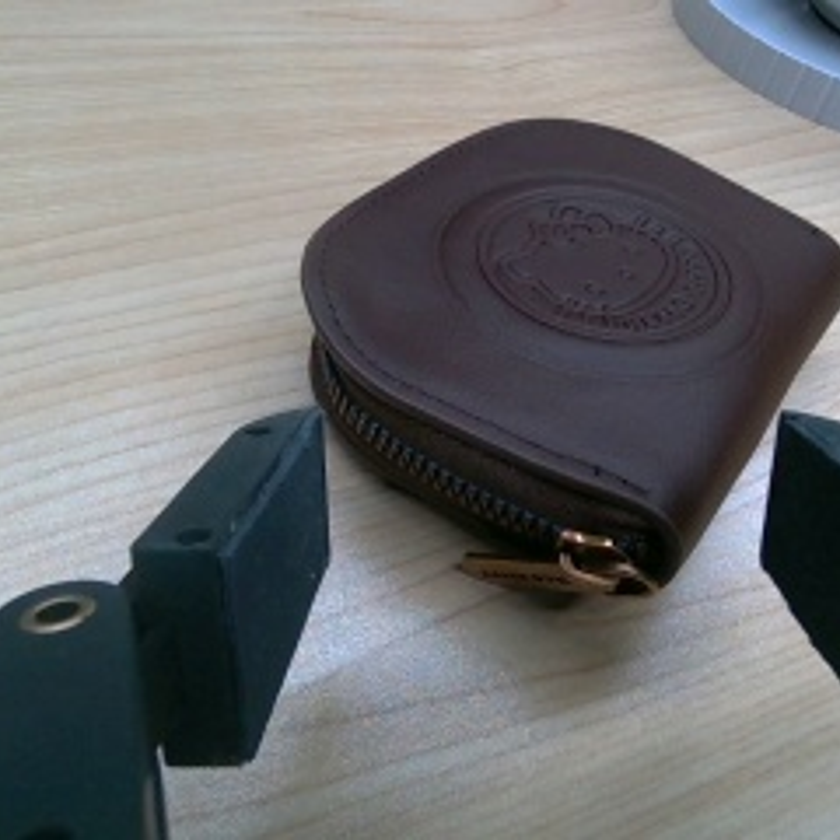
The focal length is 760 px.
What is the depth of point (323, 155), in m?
0.21
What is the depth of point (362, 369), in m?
0.12
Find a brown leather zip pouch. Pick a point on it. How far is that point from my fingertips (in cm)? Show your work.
Where the fingertips would meet: at (541, 470), depth ≈ 11.4 cm
Brown leather zip pouch: at (575, 299), depth ≈ 13.5 cm
Ahead = object depth - fingertip depth = 13.5 - 11.4 = 2.1 cm
Right of the fingertips ≈ 0.8 cm
Down from the fingertips ≈ -2.9 cm
Distance = sqrt(ahead^2 + right^2 + down^2) = sqrt(2.1^2 + 0.8^2 + (-2.9)^2) = 3.7 cm
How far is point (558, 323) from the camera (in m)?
0.13
